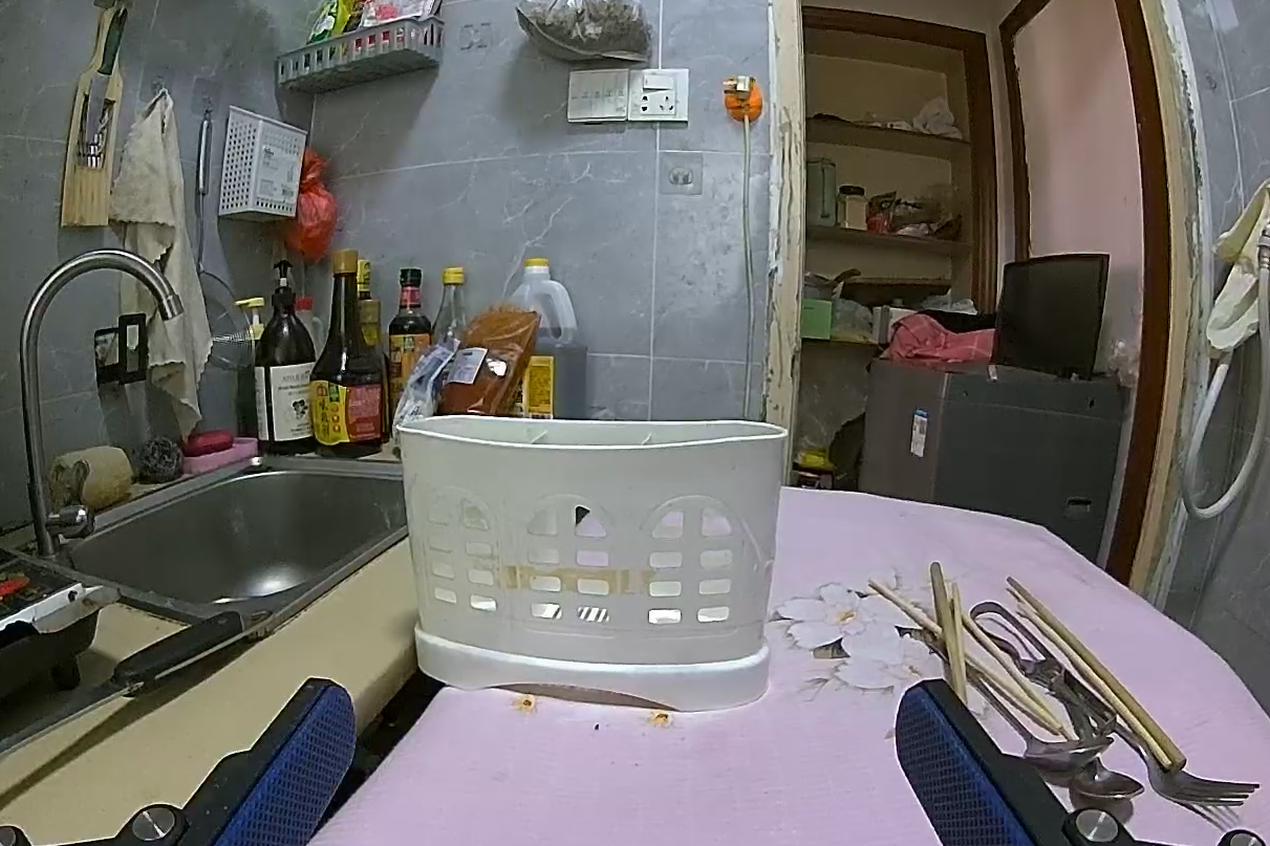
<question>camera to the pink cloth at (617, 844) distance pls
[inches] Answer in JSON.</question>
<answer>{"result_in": 8.1}</answer>
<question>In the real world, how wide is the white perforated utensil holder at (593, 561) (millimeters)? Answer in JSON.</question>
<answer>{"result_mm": 175}</answer>
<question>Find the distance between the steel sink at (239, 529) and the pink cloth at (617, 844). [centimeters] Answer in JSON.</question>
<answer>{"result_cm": 66.6}</answer>
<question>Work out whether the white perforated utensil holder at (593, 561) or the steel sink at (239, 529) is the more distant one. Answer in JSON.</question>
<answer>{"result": "steel sink"}</answer>
